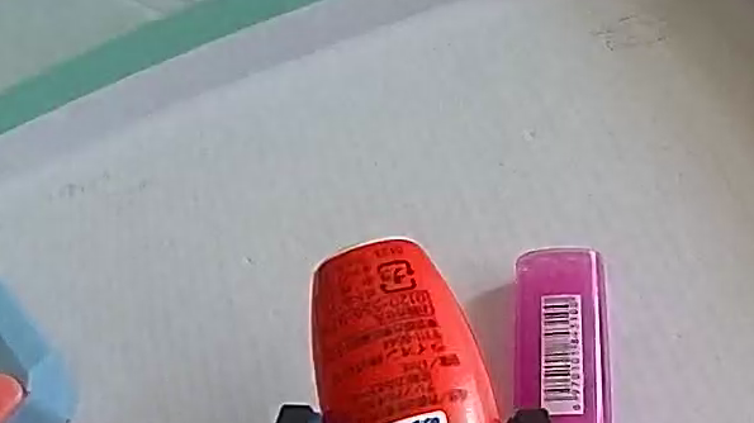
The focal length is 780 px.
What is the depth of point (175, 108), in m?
0.23
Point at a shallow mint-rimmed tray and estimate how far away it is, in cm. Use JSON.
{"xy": [619, 60], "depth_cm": 20.8}
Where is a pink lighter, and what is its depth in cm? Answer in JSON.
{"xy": [563, 289], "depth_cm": 16.1}
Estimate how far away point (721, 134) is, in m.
0.19
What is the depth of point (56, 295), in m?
0.20
